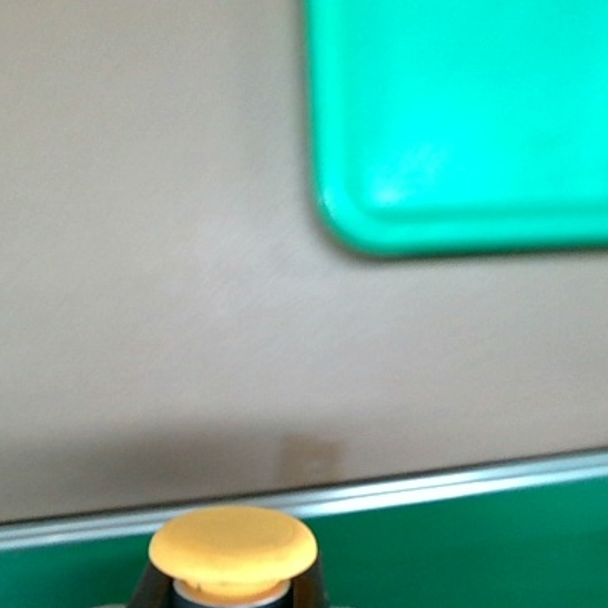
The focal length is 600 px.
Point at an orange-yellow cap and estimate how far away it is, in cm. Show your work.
Pixel: (231, 553)
Edges: (149, 554), (317, 554)
Size in the image = 317 - 149 = 168 px
True size ≈ 3.9 cm
Distance = focal length * true size / size in the image = 600 * 3.9 / 168 = 13.9 cm
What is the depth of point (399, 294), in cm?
27.1
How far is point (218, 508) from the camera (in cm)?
15.6
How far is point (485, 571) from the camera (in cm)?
20.4
